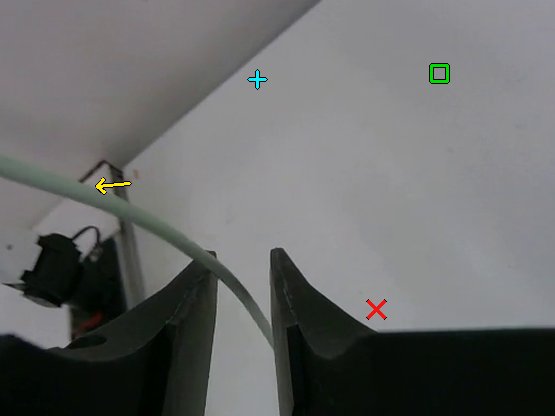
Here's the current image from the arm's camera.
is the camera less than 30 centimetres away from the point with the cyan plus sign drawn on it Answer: No.
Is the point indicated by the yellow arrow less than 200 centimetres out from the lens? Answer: Yes.
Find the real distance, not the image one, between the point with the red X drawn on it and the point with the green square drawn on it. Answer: 28.7 centimetres.
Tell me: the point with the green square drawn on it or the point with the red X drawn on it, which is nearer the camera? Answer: The point with the red X drawn on it.
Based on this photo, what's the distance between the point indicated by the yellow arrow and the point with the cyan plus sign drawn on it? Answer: 36.3 centimetres.
